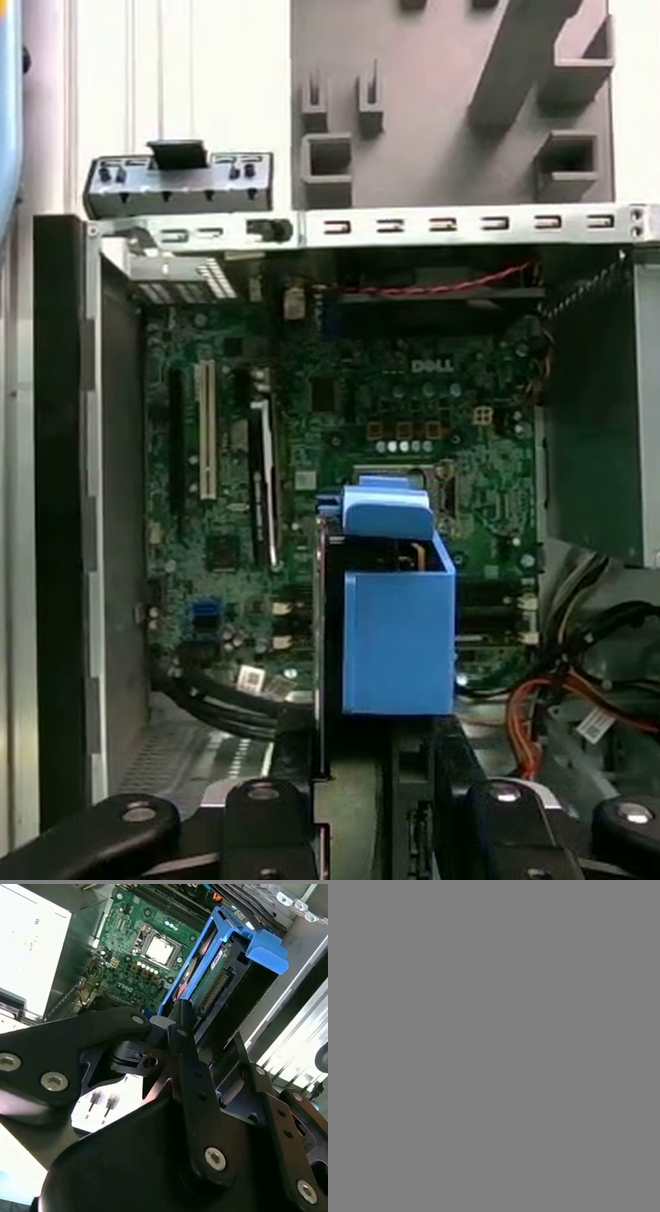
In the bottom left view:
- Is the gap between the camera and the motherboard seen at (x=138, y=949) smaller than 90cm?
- Yes.
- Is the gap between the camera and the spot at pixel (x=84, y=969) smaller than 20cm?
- No.
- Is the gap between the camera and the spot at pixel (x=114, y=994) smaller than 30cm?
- No.
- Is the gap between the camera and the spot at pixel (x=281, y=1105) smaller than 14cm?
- Yes.
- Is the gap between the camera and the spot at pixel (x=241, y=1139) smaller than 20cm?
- Yes.
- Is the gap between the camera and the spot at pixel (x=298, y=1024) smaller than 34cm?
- No.
